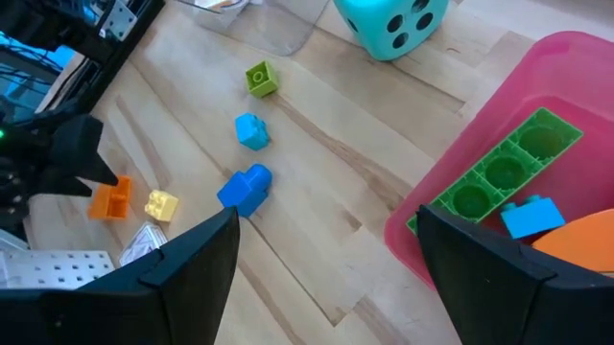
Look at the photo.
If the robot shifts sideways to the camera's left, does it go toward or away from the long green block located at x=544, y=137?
away from
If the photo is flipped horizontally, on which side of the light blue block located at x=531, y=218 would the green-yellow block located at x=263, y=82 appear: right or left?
right
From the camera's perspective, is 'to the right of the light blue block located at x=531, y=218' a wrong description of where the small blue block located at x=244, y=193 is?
yes
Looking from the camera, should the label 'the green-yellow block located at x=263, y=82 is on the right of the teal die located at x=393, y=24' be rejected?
yes
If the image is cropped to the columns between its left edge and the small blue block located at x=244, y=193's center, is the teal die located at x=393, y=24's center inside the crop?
no
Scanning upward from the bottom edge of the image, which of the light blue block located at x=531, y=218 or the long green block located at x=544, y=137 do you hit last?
the long green block
